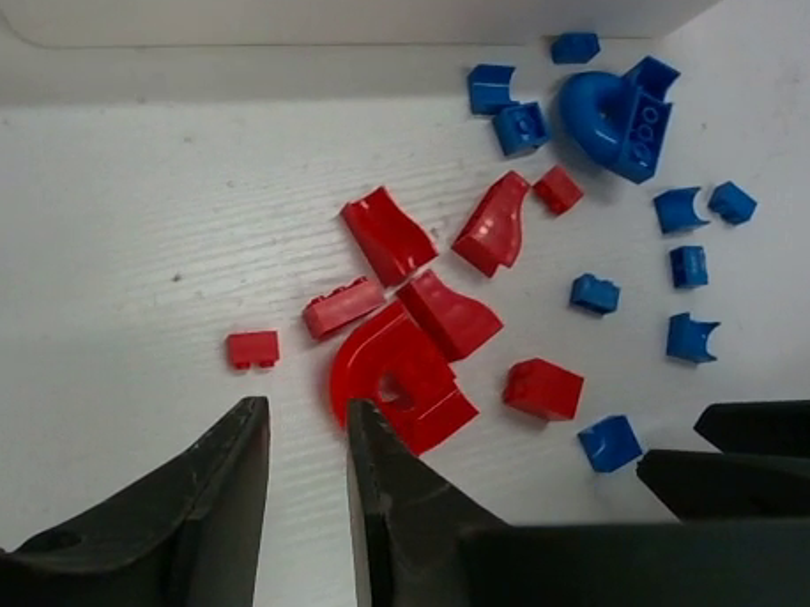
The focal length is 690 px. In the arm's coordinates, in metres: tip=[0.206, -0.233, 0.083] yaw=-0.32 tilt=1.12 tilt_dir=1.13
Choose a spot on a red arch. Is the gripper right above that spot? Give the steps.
Red arch: pixel (393, 381)
Where the gripper would land: (266, 438)
Offset right in the image ≈ 0.040 m
Offset up in the image ≈ 0.019 m
Image right, in the arm's axes = (cos(yaw), sin(yaw)) = (cos(-0.32), sin(-0.32)) = (0.949, -0.315)
Image up, in the arm's axes = (-sin(yaw), cos(yaw)) = (0.315, 0.949)
Move = offset right × image right + offset up × image up = 0.040 × (0.949, -0.315) + 0.019 × (0.315, 0.949) = (0.044, 0.005) m
Target = tip + move = (0.206, -0.233) + (0.044, 0.005) = (0.250, -0.228) m
Length of the move = √(0.044² + 0.005²) = 0.044 m
Lined up (within 0.02 m)? 0.044 ≥ 0.02, so no
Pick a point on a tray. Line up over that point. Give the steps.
Tray: pixel (358, 0)
Where the gripper would land: (266, 438)
Offset right in the image ≈ 0.022 m
Offset up in the image ≈ 0.138 m
Image right, in the arm's axes = (cos(yaw), sin(yaw)) = (cos(-0.32), sin(-0.32)) = (0.949, -0.315)
Image up, in the arm's axes = (-sin(yaw), cos(yaw)) = (0.315, 0.949)
Move = offset right × image right + offset up × image up = 0.022 × (0.949, -0.315) + 0.138 × (0.315, 0.949) = (0.064, 0.124) m
Target = tip + move = (0.206, -0.233) + (0.064, 0.124) = (0.270, -0.109) m
Length of the move = √(0.064² + 0.124²) = 0.140 m
Lined up to begin with (within 0.02 m)? 0.140 ≥ 0.02, so no
